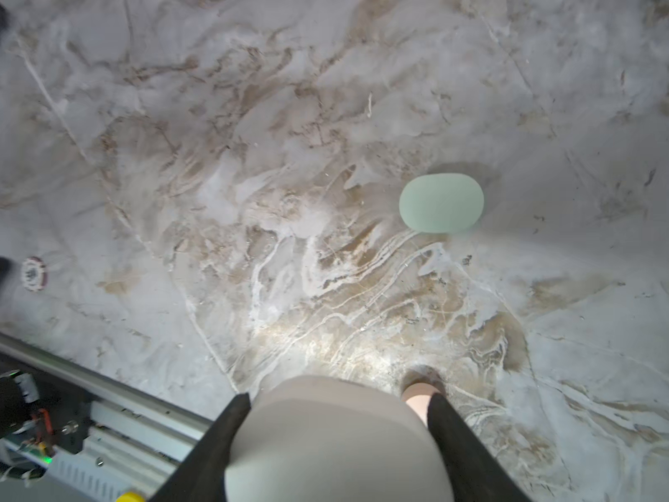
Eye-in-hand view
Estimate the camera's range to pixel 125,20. 303 mm.
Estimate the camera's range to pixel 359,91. 241 mm.
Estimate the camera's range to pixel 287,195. 262 mm.
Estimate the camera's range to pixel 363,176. 243 mm.
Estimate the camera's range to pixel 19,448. 368 mm.
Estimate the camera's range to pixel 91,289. 333 mm.
